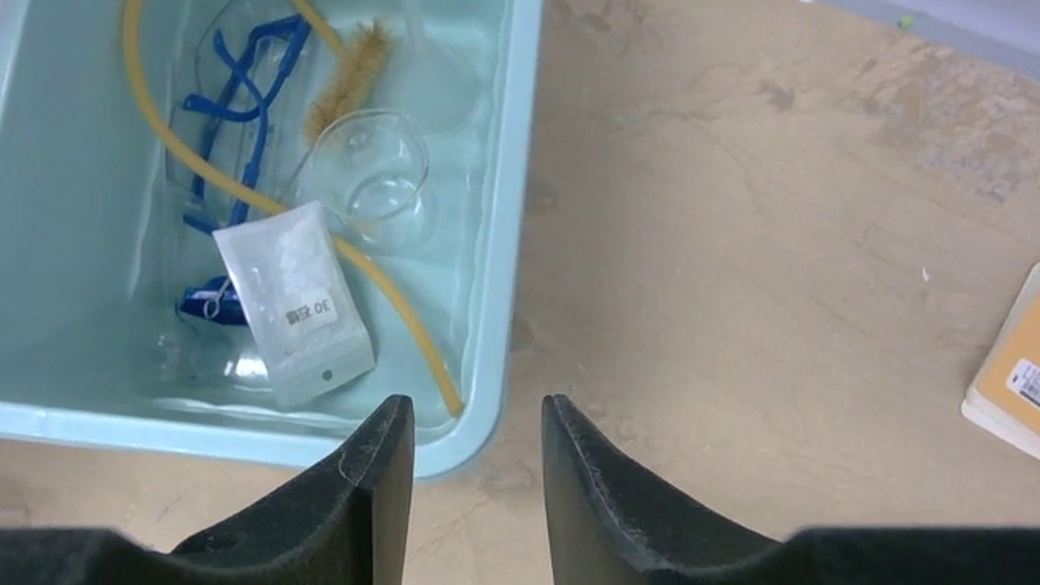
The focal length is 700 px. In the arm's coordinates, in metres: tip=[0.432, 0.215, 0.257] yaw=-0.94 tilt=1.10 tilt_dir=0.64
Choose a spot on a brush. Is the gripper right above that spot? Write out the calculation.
Brush: pixel (364, 58)
Going straight down, the gripper lands at: (483, 436)
Offset right in the picture ≈ -0.072 m
Offset up in the picture ≈ 0.226 m
Picture right, in the arm's axes = (cos(yaw), sin(yaw)) = (cos(-0.94), sin(-0.94)) = (0.590, -0.808)
Picture up, in the arm's axes = (-sin(yaw), cos(yaw)) = (0.808, 0.590)
Move = offset right × picture right + offset up × picture up = -0.072 × (0.590, -0.808) + 0.226 × (0.808, 0.590) = (0.140, 0.192) m
Target = tip + move = (0.432, 0.215) + (0.140, 0.192) = (0.572, 0.407) m
Length of the move = √(0.140² + 0.192²) = 0.238 m
Lined up (within 0.02 m)? 0.238 ≥ 0.02, so no
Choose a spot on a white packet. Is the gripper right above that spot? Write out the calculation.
White packet: pixel (278, 256)
Going straight down, the gripper lands at: (483, 436)
Offset right in the picture ≈ -0.108 m
Offset up in the picture ≈ 0.098 m
Picture right, in the arm's axes = (cos(yaw), sin(yaw)) = (cos(-0.94), sin(-0.94)) = (0.590, -0.808)
Picture up, in the arm's axes = (-sin(yaw), cos(yaw)) = (0.808, 0.590)
Move = offset right × picture right + offset up × picture up = -0.108 × (0.590, -0.808) + 0.098 × (0.808, 0.590) = (0.015, 0.145) m
Target = tip + move = (0.432, 0.215) + (0.015, 0.145) = (0.447, 0.360) m
Length of the move = √(0.015² + 0.145²) = 0.146 m
Lined up (within 0.02 m)? 0.146 ≥ 0.02, so no
